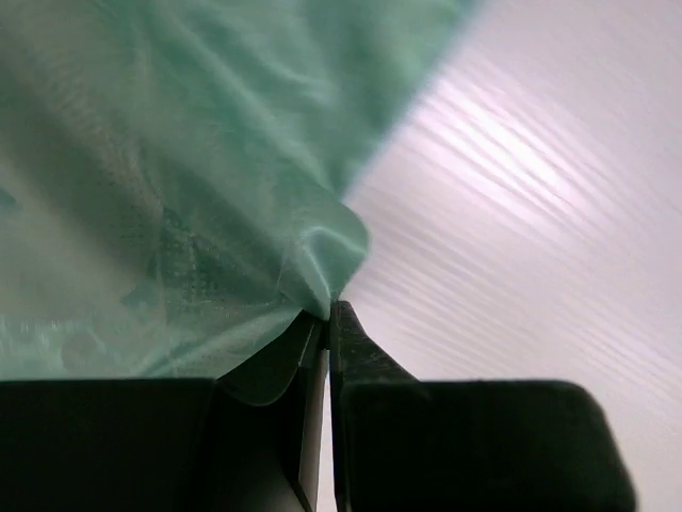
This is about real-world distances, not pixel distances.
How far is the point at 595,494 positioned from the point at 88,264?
144 mm

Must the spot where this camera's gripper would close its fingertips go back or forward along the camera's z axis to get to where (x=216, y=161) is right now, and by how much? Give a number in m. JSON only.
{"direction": "back", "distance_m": 0.019}

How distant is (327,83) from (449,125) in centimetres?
4.0

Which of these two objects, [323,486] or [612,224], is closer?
[612,224]

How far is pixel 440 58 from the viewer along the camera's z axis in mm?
127

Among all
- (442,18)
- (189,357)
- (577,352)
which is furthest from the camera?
(577,352)

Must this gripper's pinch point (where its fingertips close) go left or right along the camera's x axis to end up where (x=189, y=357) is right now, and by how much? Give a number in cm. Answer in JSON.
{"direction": "left", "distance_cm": 4.9}

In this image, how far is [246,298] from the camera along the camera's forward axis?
14.5cm

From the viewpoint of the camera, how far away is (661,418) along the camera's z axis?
183 mm

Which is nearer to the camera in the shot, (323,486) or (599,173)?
(599,173)

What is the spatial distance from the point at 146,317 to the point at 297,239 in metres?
0.06

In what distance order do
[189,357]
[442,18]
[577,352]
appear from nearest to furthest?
[442,18] < [189,357] < [577,352]

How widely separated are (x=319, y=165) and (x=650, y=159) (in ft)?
0.37

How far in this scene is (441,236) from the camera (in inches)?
5.71

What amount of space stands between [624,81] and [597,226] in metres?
0.05

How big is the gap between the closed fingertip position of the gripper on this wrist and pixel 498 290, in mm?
63

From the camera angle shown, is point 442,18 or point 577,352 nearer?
point 442,18

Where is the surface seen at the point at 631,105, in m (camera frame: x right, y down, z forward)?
(0.094, -0.051, 0.135)

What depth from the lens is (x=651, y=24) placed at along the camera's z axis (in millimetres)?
128

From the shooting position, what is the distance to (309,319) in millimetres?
120

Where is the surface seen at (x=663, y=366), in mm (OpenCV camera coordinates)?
(134, 44, 173)

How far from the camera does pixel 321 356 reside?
0.12 metres

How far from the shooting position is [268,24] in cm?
11.5

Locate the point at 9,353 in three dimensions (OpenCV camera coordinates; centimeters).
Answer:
(-10.7, 2.9, 13.2)

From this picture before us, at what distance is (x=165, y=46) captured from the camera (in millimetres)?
113

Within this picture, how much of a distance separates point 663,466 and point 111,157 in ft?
0.86

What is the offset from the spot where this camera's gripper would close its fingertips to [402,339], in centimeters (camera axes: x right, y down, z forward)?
(2.8, 1.3, 0.9)
